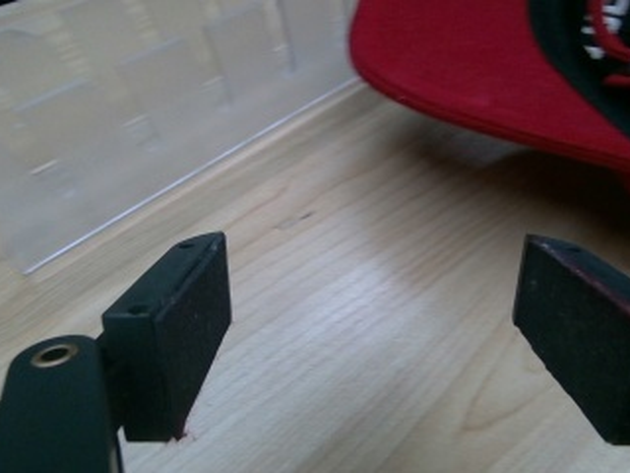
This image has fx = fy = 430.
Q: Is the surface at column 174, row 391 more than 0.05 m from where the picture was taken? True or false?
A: true
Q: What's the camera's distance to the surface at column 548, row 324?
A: 0.09 m
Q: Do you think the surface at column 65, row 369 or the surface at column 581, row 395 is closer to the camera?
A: the surface at column 65, row 369
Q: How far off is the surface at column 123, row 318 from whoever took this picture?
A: 0.07 m
